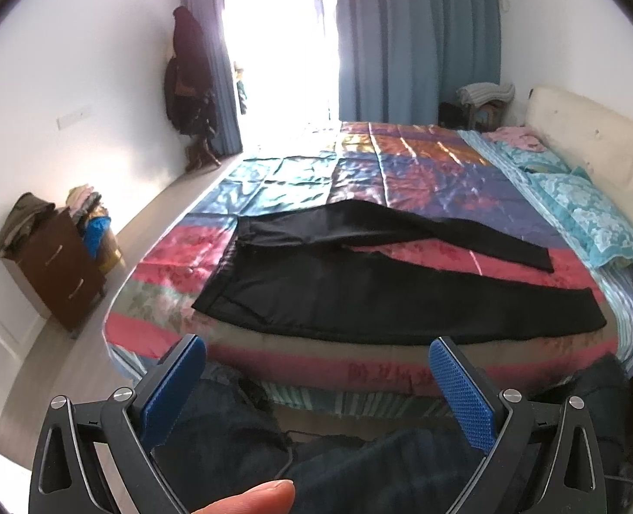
Operator: how far between point (402, 233) and point (411, 121)
[m] Number only.
Robot: 2.110
Operator: Identify whichever of point (518, 257) and point (170, 129) lies farther from the camera.
Robot: point (170, 129)
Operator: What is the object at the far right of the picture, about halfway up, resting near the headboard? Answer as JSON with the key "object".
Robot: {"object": "pillow"}
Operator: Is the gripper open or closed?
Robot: The gripper is open.
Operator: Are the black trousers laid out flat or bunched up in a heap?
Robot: The black trousers are laid out flat.
Operator: For this image, determine the depth of point (237, 75). [m] Number only.
Robot: 2.577
Operator: Depth reading at the bed at pixel (406, 178) in m? Number only.
Robot: 0.937
